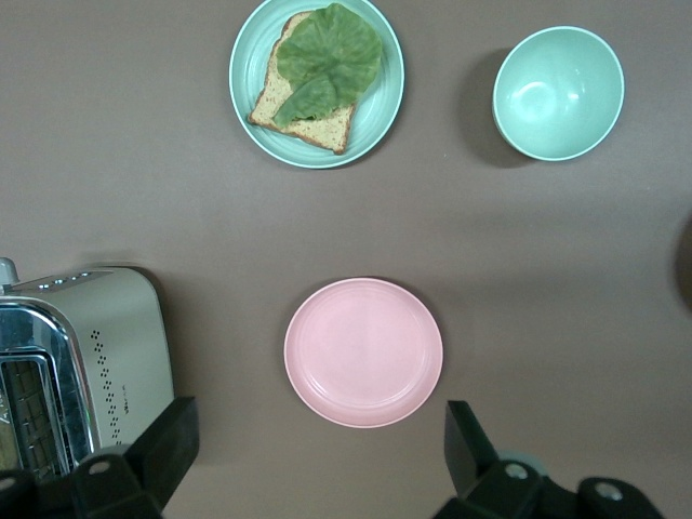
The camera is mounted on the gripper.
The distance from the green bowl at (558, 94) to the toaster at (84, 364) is 0.572 metres.
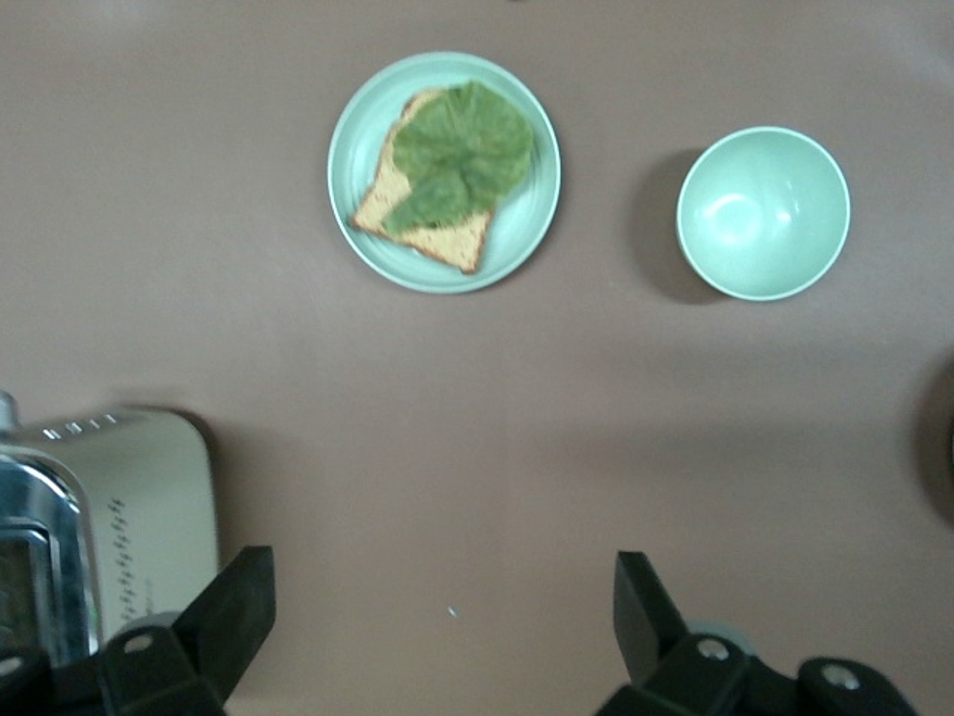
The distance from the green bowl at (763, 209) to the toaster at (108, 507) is 0.561 metres.
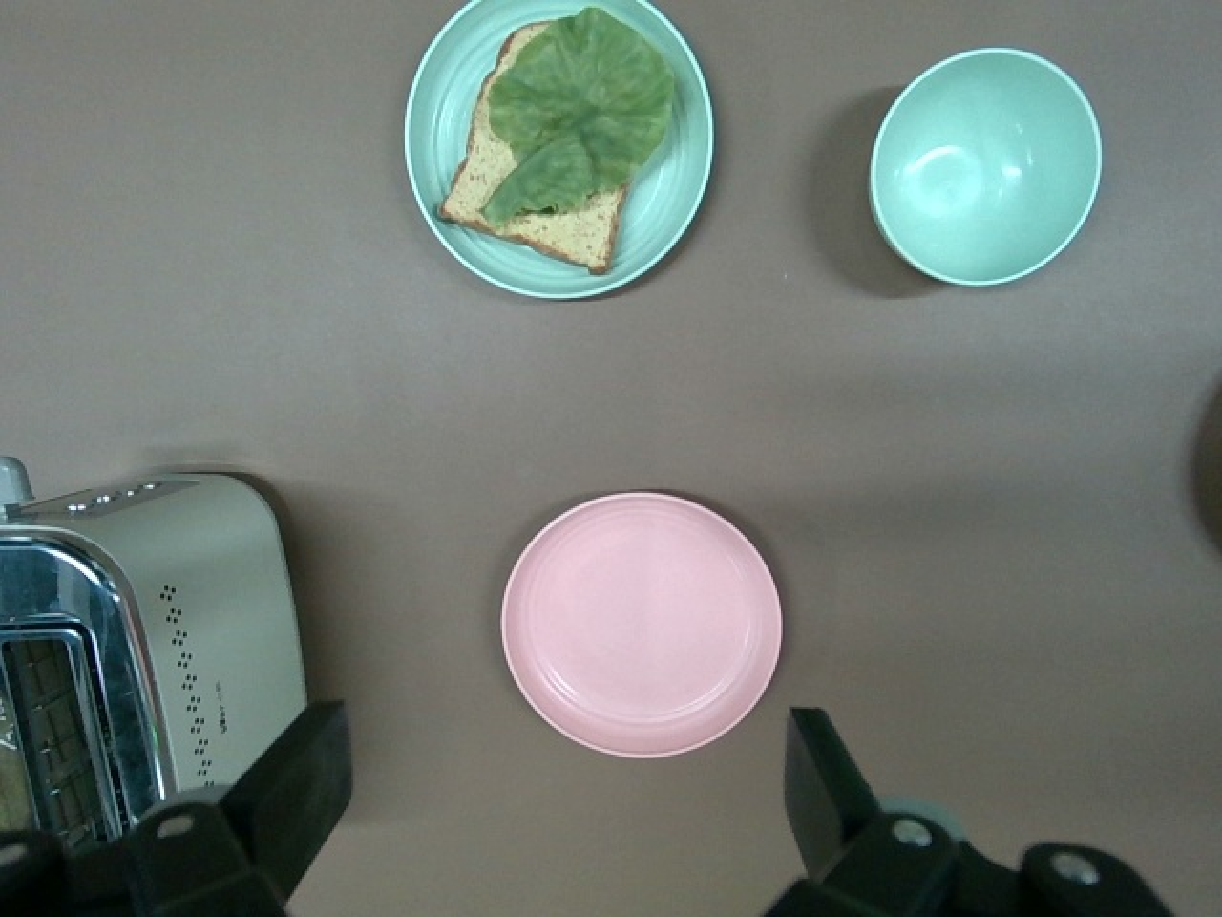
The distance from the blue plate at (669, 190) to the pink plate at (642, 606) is 0.291 metres.
